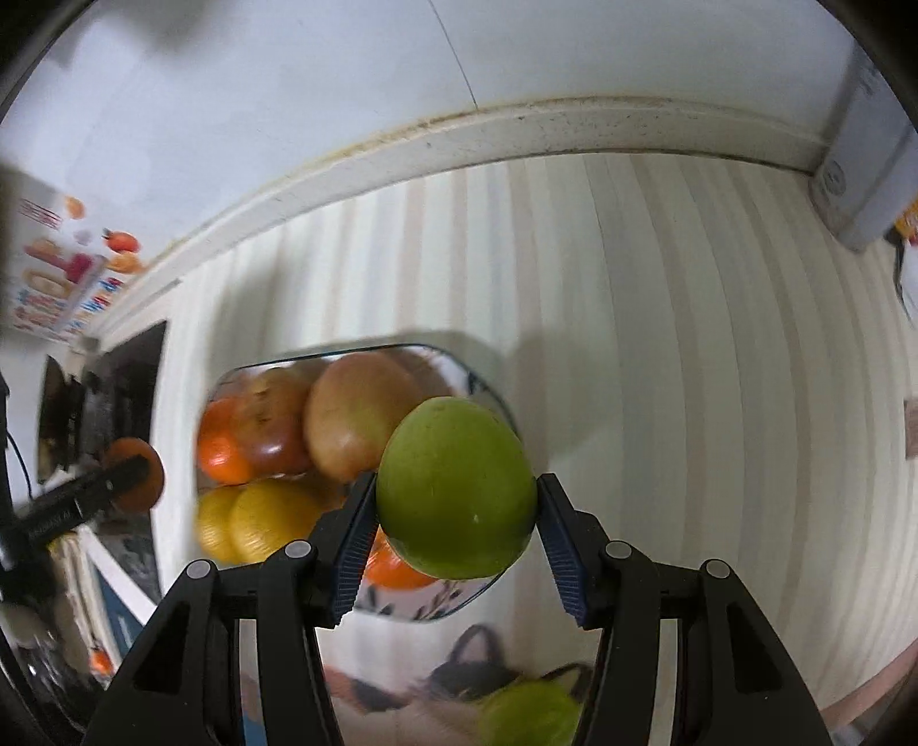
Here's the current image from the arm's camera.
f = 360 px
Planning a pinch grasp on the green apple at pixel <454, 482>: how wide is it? 4.8 cm
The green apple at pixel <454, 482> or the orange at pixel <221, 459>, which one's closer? The green apple
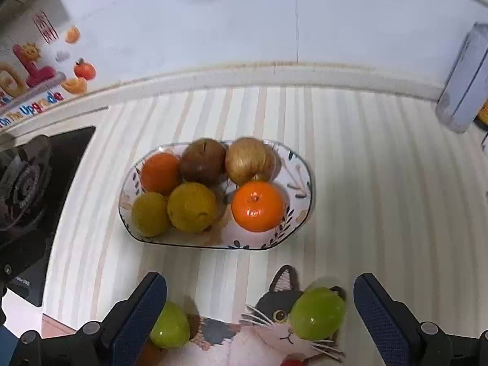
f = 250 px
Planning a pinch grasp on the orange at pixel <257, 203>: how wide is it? 6.0 cm
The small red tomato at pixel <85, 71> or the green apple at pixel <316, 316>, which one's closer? The green apple
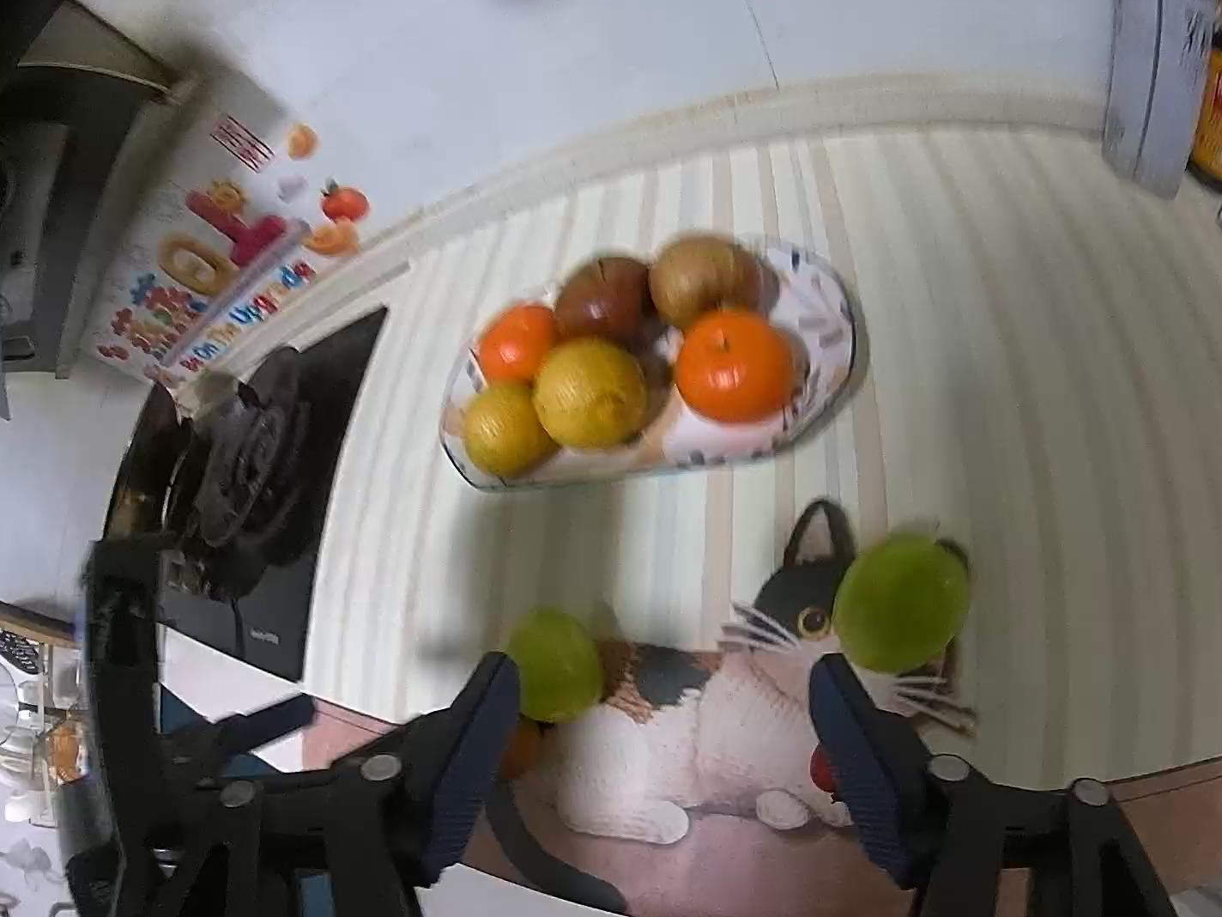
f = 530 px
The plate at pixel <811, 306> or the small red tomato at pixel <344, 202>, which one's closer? The plate
